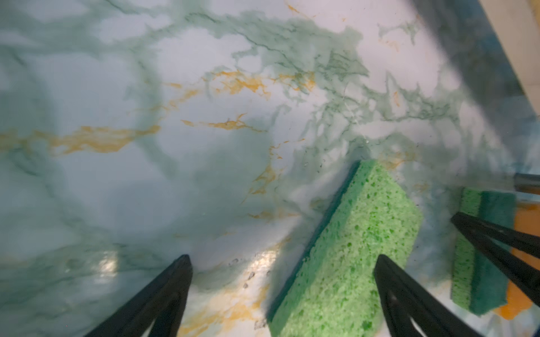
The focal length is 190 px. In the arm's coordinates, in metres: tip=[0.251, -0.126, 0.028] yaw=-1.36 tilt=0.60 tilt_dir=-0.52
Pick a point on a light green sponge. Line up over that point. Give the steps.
Light green sponge: pixel (350, 248)
Going straight down, the gripper lands at: (264, 244)
Gap right in the picture ≈ 0.050 m
Gap up in the picture ≈ -0.004 m
Picture right, in the arm's axes = (cos(yaw), sin(yaw)) = (cos(-1.36), sin(-1.36)) = (0.209, -0.978)
Picture up, in the arm's axes = (-sin(yaw), cos(yaw)) = (0.978, 0.209)
Move = gap right * picture right + gap up * picture up = 0.050 * (0.209, -0.978) + (-0.004) * (0.978, 0.209) = (0.007, -0.050) m
Goal = tip + move = (0.251, -0.126) + (0.007, -0.050) = (0.258, -0.176) m
Distance to move = sqrt(0.007^2 + (-0.050)^2) = 0.050 m
Lined up before the move (within 0.02 m)? 0.050 >= 0.02, so no
